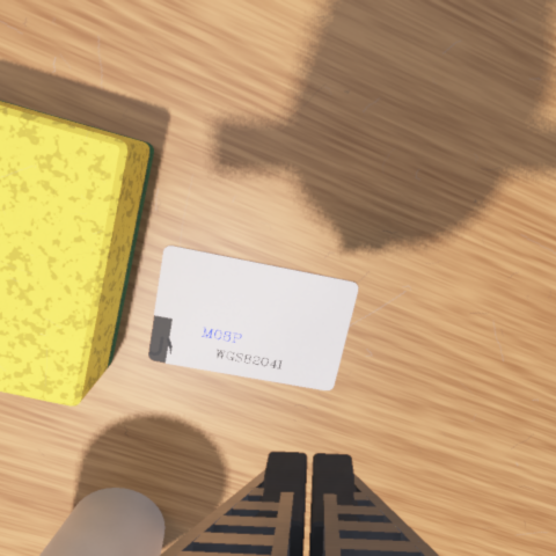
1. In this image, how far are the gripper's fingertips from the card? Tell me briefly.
The card lies roughly 11.5 centimeters from the fingertips.
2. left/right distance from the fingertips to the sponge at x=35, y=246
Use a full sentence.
The TCP must translate sideways to align with the sponge at x=35, y=246, by 9.5 centimeters to the left.
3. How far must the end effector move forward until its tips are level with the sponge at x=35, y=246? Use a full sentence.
For the fingertips to be even with the sponge at x=35, y=246, the arm must advance 6.4 centimeters.
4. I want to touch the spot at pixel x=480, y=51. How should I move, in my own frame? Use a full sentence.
The arm brings its fingertips to the spot at pixel x=480, y=51 by translating the gripper 6.7 centimeters to the right, 12.3 centimeters up and 10.8 centimeters forward.
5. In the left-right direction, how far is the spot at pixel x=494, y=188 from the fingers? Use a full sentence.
The horizontal offset in the image from the tool tip to the spot at pixel x=494, y=188 is 7.8 centimeters to the right.
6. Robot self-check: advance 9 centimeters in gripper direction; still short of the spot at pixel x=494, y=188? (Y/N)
Y
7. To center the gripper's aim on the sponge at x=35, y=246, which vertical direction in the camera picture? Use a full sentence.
To face the sponge at x=35, y=246 head-on, the arm should shift in its camera frame up.
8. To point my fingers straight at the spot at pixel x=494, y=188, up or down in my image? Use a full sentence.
In the wrist camera image, pointing straight at the spot at pixel x=494, y=188 requires the gripper to move up.
